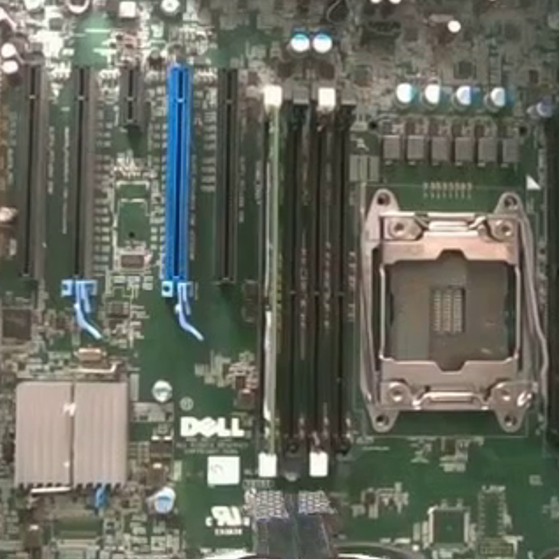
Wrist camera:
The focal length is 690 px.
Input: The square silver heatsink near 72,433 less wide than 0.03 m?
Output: no
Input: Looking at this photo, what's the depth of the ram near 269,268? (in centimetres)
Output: 28.6 cm
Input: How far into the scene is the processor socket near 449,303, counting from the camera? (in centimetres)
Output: 29.8 cm
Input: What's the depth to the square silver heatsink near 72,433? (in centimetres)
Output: 28.2 cm
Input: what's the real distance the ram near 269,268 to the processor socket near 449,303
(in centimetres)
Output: 8.0 cm
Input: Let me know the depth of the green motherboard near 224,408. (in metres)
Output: 0.294 m
